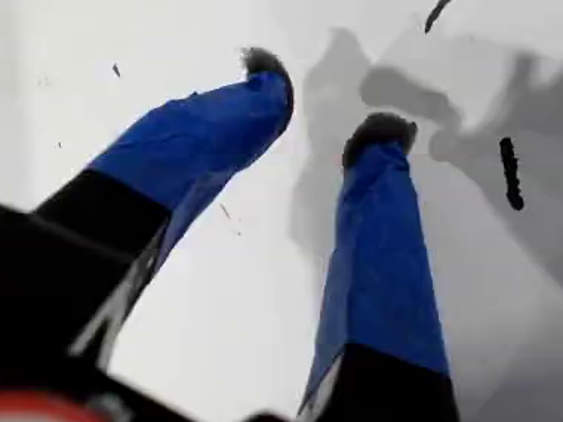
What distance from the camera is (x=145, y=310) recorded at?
0.860ft

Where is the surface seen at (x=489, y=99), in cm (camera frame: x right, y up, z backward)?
(5.1, 2.7, -17.5)

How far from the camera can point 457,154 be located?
0.18m

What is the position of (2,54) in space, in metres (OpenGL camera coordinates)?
(-0.101, 0.057, -0.276)

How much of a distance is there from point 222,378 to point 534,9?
0.15 metres

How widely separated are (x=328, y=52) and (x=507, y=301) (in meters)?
0.08

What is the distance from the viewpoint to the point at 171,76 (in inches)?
9.16

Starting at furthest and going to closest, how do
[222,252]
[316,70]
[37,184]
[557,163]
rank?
[37,184], [222,252], [316,70], [557,163]

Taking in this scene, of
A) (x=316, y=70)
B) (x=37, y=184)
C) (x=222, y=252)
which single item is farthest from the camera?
(x=37, y=184)

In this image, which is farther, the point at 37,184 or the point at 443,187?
the point at 37,184

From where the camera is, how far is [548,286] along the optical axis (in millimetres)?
176

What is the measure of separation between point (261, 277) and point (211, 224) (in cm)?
2.4

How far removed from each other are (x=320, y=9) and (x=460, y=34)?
0.04 meters

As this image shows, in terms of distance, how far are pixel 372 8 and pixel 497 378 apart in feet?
0.34

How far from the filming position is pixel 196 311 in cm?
24.8

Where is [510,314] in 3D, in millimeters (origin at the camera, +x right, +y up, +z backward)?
(59, -27, -183)

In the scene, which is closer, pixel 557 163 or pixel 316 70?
pixel 557 163

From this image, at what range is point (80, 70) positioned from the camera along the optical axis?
0.26 m

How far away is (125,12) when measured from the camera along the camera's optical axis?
0.24m

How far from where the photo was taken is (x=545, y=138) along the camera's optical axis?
0.17 m

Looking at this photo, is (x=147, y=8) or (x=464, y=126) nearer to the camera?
(x=464, y=126)

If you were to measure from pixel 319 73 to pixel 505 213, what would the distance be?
0.07 metres

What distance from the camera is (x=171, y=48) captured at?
23.0 centimetres
